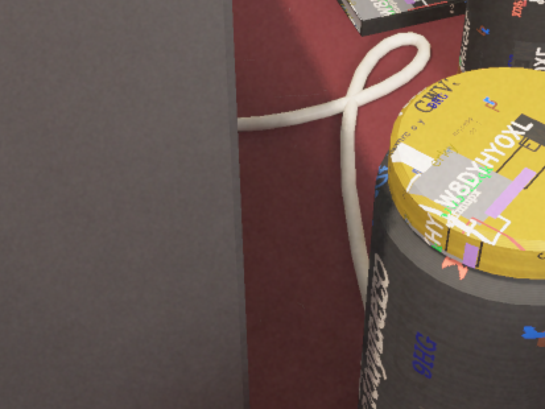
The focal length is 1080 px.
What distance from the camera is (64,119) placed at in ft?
0.752

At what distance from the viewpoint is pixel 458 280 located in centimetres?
29.2

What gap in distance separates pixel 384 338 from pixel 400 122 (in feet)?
0.231

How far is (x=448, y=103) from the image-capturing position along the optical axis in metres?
0.315

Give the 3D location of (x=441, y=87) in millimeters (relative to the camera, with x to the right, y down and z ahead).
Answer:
(50, -35, 320)

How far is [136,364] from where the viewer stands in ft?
0.965

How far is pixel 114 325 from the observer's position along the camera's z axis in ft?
0.919

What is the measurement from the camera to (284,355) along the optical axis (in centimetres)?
42.8

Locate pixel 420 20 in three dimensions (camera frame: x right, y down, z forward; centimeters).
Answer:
(7.9, -9.9, 57.7)

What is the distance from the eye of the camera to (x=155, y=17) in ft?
0.715

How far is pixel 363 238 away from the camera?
46.3 cm

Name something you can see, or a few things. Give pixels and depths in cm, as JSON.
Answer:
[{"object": "jar", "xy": [498, 284], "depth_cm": 28.9}]
